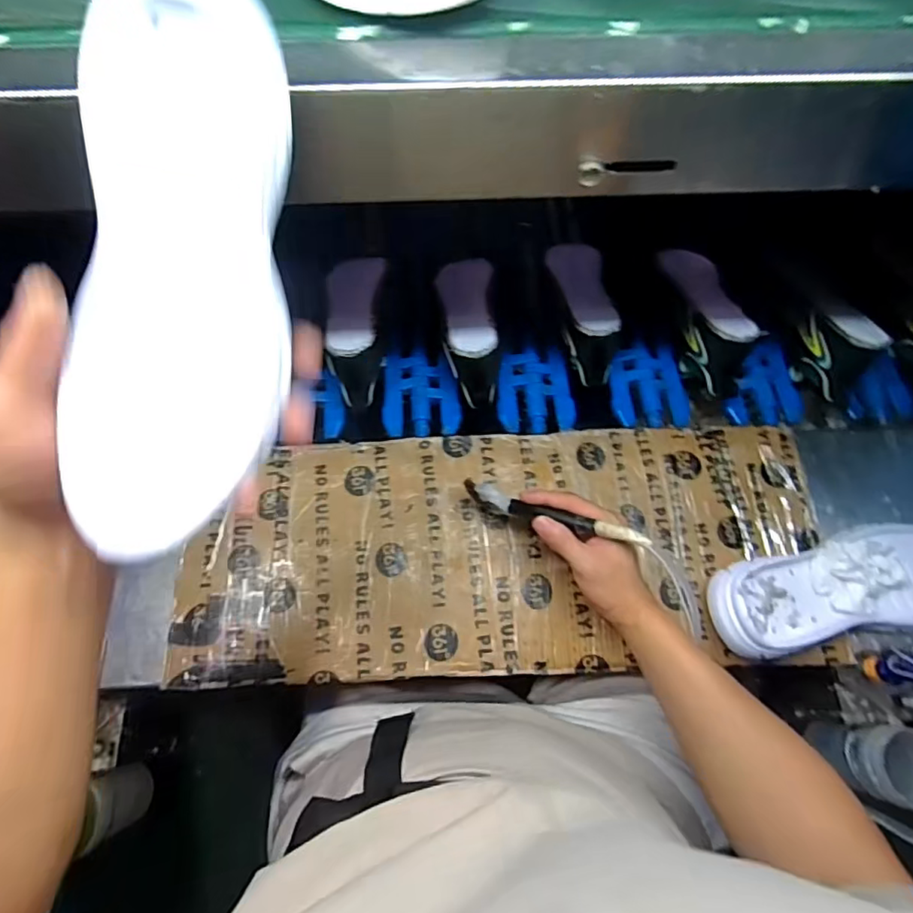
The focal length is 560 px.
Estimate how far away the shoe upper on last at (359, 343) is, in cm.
66.5
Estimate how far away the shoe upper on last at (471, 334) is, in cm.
68.9
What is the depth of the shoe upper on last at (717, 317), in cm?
67.1
